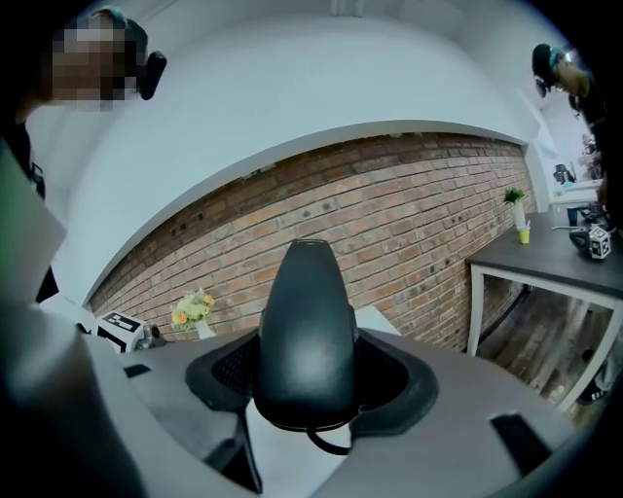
Question: Tell me the distance between the camera and pixel x=263, y=190.
Answer: 21.6 in

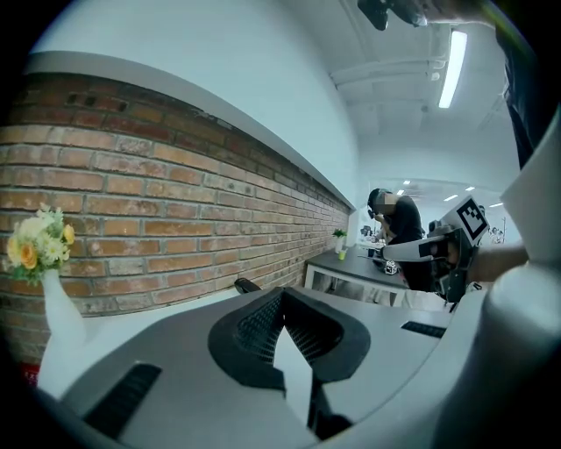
Question: Tell me the distance between the camera and pixel x=319, y=250.
Answer: 51.5 in

